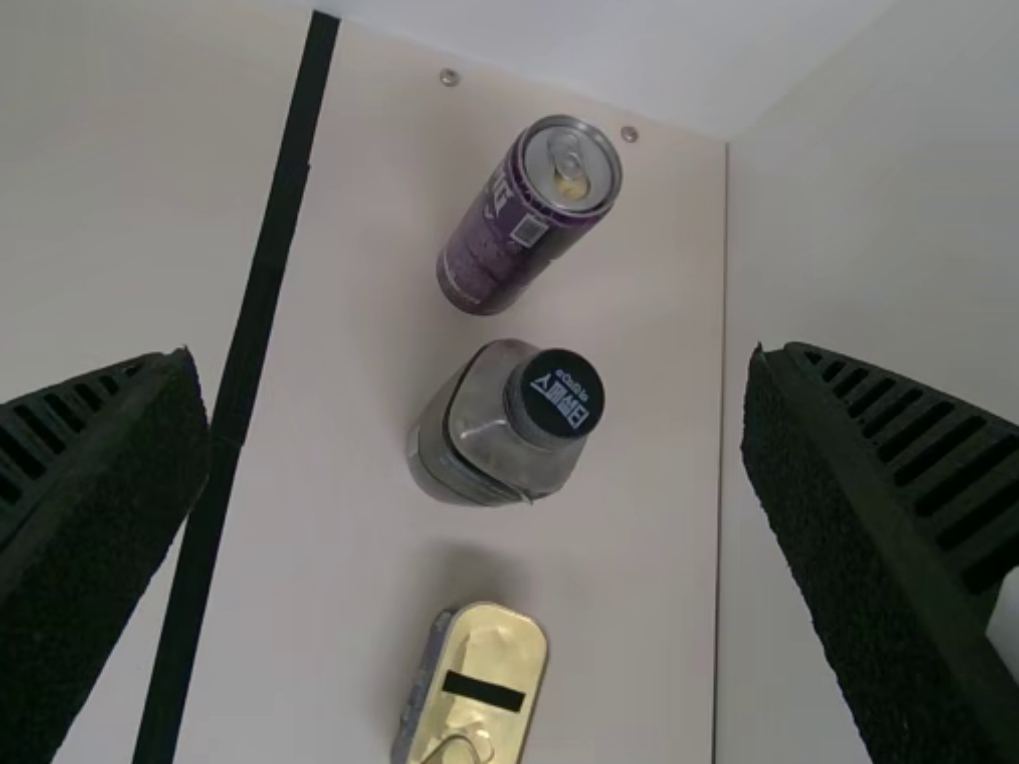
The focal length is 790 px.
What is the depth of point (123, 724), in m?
0.372
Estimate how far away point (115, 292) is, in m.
0.429
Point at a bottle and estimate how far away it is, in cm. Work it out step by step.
Location: (491, 433)
Opposite edges: (441, 389), (575, 463)
Apparent size = √((575 − 441)² + (463 − 389)²) = 153 px
Actual size ≈ 7.2 cm
Distance = focal length × actual size ÷ apparent size = 790 × 7.2 ÷ 153 = 37.2 cm
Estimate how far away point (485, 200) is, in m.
0.406
